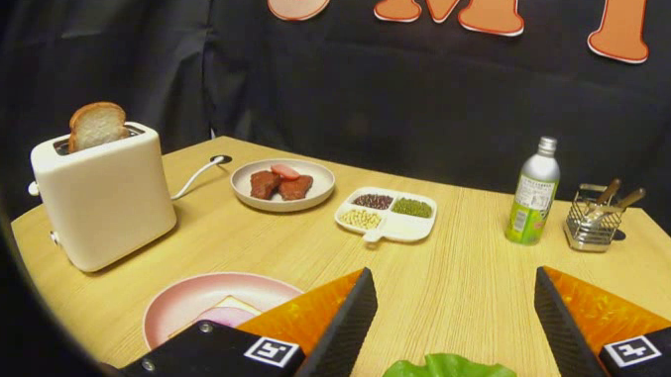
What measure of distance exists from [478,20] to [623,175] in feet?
1.889

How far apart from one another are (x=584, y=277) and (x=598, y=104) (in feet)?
1.596

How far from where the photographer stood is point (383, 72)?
780mm

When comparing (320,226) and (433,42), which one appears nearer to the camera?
(320,226)

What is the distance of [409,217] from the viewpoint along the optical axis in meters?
0.524

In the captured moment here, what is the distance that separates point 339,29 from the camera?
79.5 cm

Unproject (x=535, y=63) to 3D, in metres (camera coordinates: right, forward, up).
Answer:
(0.431, 0.570, 0.319)

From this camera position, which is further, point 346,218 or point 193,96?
point 193,96

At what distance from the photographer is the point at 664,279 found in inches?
10.75

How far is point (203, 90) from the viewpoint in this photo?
1.112 meters

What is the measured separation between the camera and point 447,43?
0.659 meters

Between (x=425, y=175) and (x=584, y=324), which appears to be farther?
(x=425, y=175)

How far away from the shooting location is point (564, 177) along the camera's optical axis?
0.642 metres

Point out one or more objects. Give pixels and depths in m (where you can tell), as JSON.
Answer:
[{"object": "wire holder", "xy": [594, 223]}, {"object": "wooden tabletop", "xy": [451, 277], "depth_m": 0.397}, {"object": "cream toaster", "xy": [103, 198]}, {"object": "bottle", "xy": [533, 190], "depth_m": 0.401}, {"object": "pink plate", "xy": [197, 296]}, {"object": "bread slice", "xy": [96, 125]}]

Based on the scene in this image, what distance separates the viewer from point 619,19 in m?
0.410

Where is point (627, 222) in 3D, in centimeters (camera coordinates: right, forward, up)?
(52.7, 42.7, -10.1)

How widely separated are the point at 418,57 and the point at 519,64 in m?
0.249

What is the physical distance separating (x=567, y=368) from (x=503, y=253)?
1.303 ft
